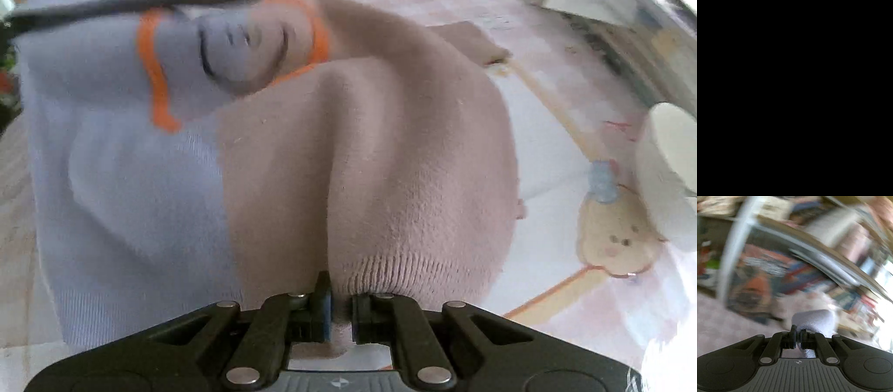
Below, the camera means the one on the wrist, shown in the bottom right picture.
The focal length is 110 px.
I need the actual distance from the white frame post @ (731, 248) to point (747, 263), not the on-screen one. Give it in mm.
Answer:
Best guess: 79 mm.
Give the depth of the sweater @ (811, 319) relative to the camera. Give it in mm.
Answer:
About 168 mm from the camera.
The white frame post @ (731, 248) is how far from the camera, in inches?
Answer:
12.0 in.
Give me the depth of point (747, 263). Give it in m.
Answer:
Roughly 0.334 m.
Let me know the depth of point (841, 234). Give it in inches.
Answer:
Looks like 13.8 in.
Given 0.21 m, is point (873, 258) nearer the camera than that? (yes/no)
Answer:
No.
